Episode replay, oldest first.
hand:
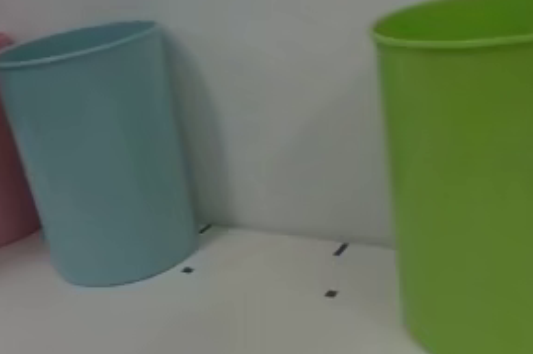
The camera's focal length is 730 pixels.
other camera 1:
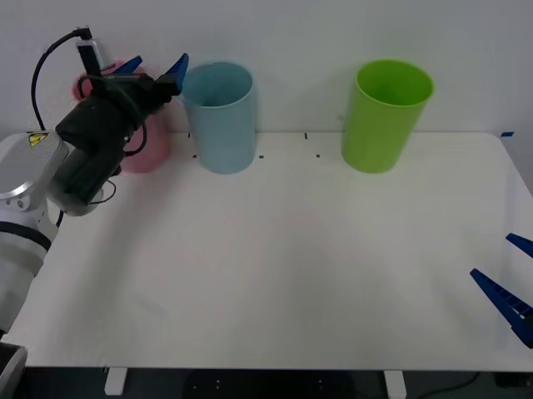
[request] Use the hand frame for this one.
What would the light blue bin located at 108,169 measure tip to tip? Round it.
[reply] about 10 inches
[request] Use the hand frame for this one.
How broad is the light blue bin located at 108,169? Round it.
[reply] about 6 inches
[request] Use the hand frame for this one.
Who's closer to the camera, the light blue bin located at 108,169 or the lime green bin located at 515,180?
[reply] the lime green bin
